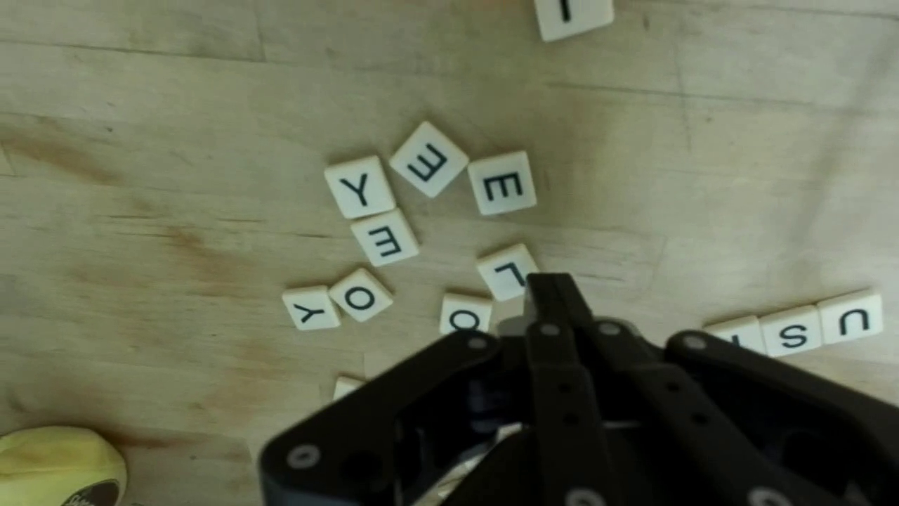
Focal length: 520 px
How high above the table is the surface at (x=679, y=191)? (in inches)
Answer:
0.0 inches
